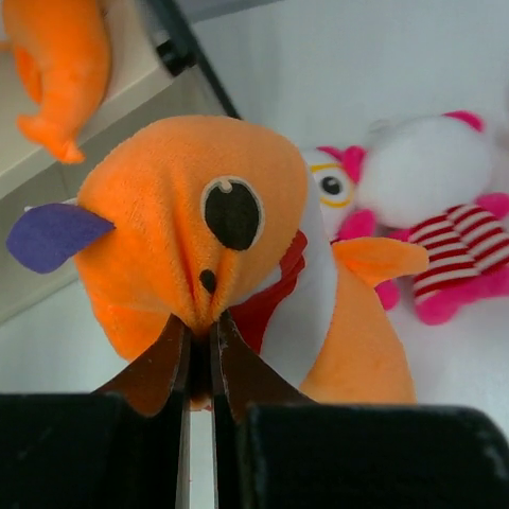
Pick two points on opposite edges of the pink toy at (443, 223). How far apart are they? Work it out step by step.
Real size ≈ 17.7 cm
Edges: (403, 123), (475, 302)
Apparent size = sqrt((475 - 403)^2 + (302 - 123)^2) = 193 px
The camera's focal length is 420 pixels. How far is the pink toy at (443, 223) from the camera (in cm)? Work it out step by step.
Distance from the camera = focal length * real size / apparent size = 420 * 17.7 / 193 = 38.5 cm
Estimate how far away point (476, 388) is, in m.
0.386
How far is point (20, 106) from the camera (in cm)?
35.3
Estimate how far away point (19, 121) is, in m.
0.315
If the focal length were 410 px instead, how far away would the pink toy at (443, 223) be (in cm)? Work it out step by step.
Distance from the camera = focal length * real size / apparent size = 410 * 17.7 / 193 = 37.6 cm
